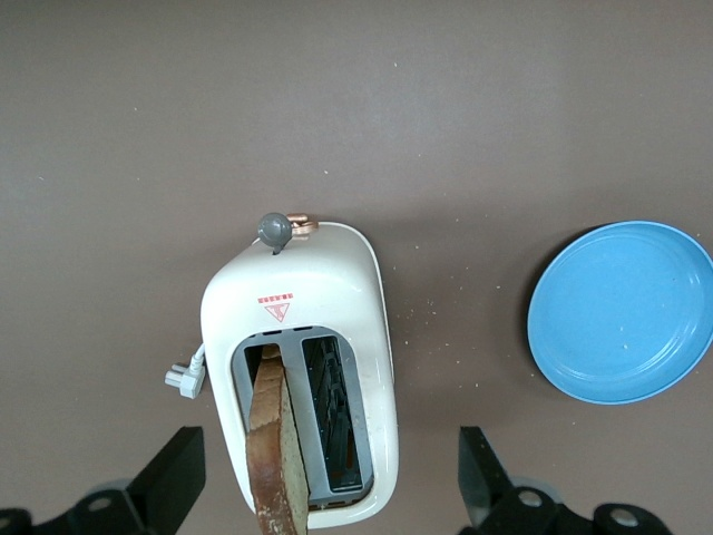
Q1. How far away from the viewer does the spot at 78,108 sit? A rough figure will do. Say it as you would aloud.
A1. forty-two centimetres

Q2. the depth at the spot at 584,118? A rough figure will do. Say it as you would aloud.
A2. forty-two centimetres

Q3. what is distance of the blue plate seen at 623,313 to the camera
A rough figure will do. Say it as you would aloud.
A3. forty-six centimetres

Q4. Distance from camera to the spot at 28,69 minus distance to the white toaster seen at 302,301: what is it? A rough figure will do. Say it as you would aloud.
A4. twelve centimetres

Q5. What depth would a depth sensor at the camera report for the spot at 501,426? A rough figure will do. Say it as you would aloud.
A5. fifty centimetres

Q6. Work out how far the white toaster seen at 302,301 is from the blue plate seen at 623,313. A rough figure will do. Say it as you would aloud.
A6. thirty-six centimetres

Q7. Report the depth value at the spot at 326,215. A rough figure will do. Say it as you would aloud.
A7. forty-four centimetres

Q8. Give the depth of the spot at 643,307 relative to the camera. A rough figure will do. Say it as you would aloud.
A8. forty-six centimetres

